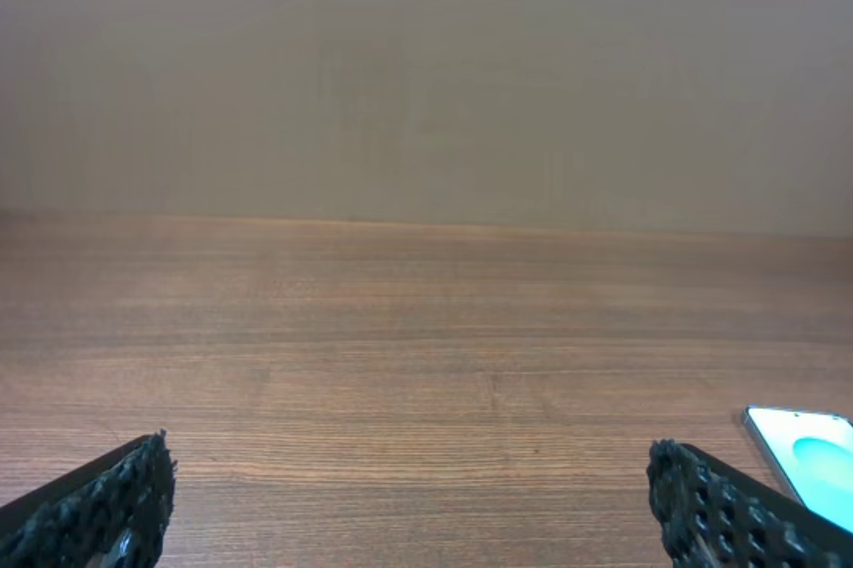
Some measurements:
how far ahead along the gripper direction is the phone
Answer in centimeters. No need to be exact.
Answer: 16
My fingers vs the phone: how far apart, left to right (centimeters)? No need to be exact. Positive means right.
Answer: +26
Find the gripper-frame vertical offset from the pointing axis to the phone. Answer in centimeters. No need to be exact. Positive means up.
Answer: -17
